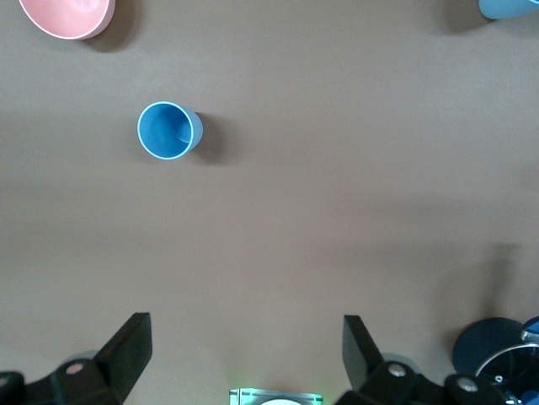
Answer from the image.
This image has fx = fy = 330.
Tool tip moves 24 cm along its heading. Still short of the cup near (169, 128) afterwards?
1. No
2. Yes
2.
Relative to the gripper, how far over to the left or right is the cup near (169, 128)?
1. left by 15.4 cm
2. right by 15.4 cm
1.
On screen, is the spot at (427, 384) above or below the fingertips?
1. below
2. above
1.
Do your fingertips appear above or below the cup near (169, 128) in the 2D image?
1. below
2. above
1.
